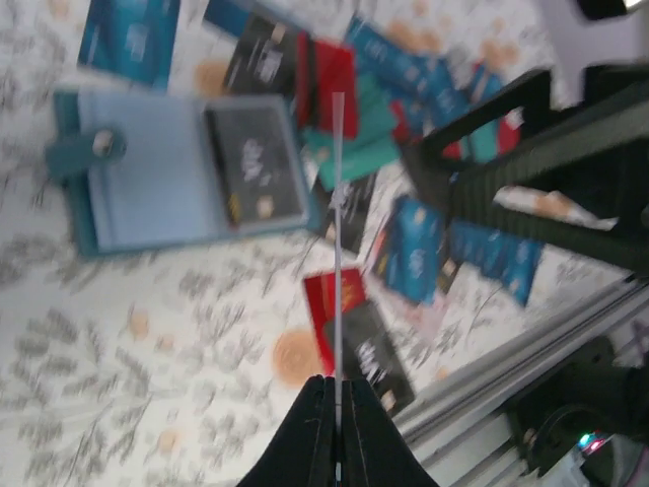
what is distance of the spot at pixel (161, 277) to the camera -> 26.9 cm
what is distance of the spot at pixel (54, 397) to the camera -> 22.8 cm
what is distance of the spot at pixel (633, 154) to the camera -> 13.8 cm
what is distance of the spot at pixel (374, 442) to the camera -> 6.3 cm
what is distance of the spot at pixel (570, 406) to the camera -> 40.8 cm
